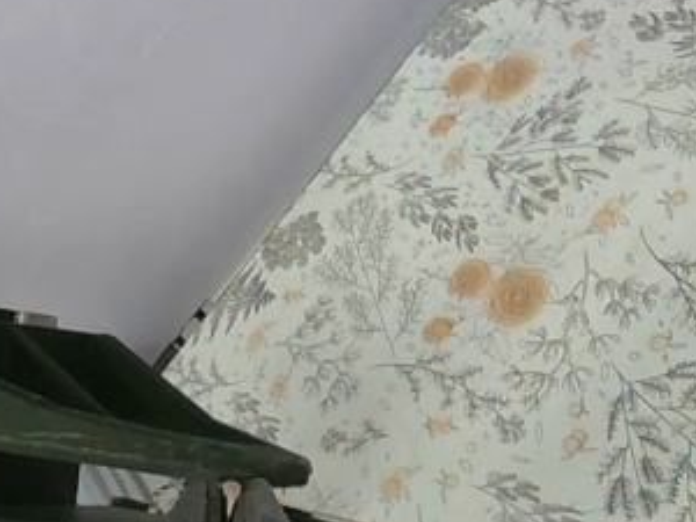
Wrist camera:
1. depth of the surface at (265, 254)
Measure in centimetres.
Estimated at 74.1 centimetres.
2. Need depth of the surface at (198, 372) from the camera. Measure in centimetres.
It's 72.0 centimetres away.
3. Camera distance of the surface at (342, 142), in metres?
Around 0.782 metres.
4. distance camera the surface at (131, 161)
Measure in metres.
I'd say 0.744 metres.
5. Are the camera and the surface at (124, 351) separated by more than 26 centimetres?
no
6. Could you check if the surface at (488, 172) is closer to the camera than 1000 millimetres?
yes
